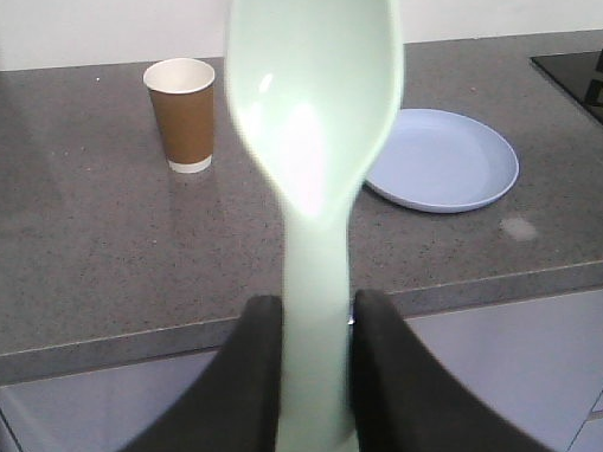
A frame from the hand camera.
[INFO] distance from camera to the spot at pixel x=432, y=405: 0.08 m
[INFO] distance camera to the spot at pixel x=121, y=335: 0.60 m
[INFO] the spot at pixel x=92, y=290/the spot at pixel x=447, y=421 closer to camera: The spot at pixel x=447, y=421
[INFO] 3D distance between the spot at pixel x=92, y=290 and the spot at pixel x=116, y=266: 0.04 m
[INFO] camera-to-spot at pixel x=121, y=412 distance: 0.68 m
